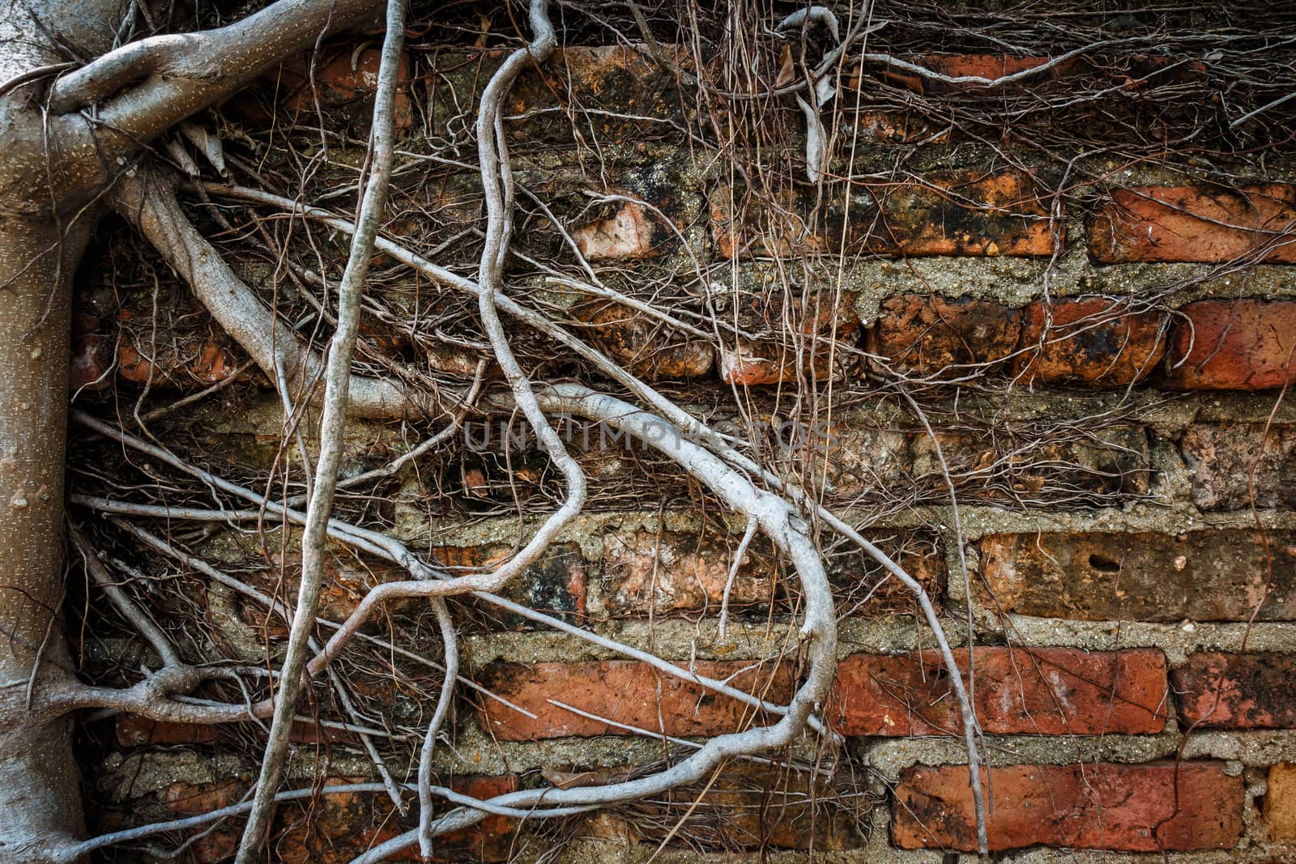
What is the depth value of the red brick at <1073, 806>?
=> Depth: 0.519 m.
From the image, estimate how long the red brick at <1073, 806> really is.
=> Around 0.220 m, longest side.
